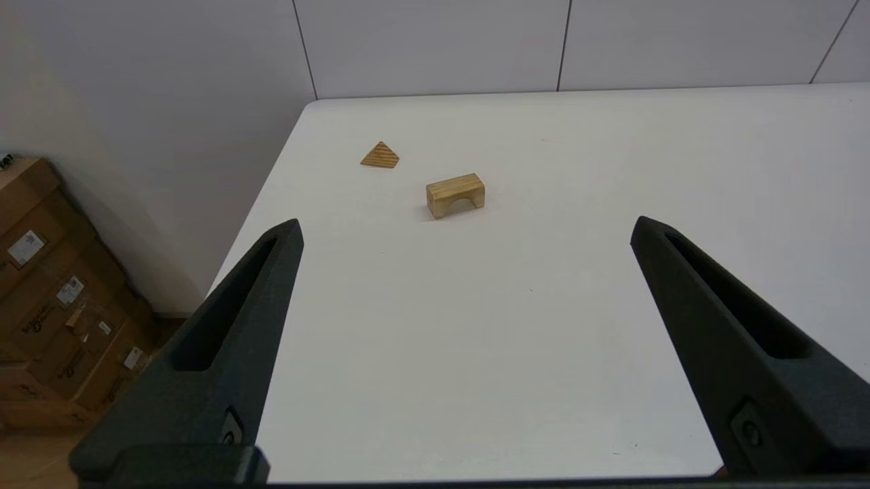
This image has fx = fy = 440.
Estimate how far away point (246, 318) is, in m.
0.085
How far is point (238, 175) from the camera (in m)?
0.842
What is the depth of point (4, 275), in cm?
80.9
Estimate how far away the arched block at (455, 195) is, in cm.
47.7
